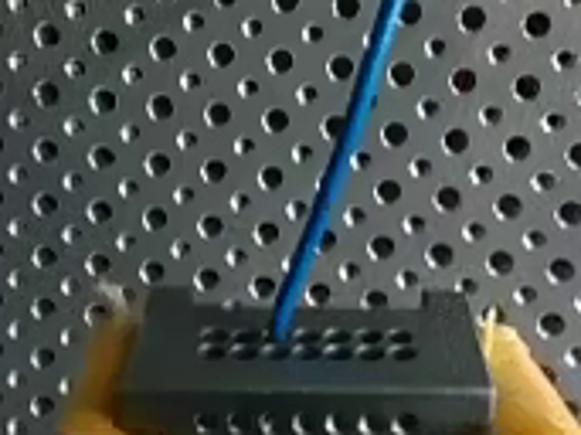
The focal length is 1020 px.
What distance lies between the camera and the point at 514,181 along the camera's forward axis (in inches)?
13.25

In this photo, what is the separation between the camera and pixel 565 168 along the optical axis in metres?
0.33

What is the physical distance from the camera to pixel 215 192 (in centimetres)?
35.3

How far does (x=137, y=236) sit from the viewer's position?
0.36 meters

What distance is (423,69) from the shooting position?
0.33 m

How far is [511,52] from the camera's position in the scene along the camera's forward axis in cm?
32.5

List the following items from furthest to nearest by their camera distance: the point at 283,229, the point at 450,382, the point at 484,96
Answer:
the point at 283,229 → the point at 484,96 → the point at 450,382

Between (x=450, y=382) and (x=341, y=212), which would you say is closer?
(x=450, y=382)

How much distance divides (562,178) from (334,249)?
0.08m

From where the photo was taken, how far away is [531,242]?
0.34 meters

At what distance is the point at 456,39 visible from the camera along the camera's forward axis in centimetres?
32.6

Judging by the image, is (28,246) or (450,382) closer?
(450,382)

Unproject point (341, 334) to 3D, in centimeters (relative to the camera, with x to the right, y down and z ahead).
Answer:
(0.6, 1.4, 12.0)

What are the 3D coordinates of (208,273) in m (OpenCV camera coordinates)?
(-0.029, 0.020, 0.367)

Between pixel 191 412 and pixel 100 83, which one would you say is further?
pixel 100 83

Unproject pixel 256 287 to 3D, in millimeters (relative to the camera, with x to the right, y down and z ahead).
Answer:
(-12, 25, 365)

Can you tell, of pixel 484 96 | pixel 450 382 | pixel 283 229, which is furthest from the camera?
pixel 283 229

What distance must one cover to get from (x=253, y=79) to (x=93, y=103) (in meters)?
0.06

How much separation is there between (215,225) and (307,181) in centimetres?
3.8

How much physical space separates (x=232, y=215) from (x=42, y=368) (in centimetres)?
9.7

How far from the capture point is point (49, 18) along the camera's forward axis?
0.34m

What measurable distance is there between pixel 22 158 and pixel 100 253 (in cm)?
4.3
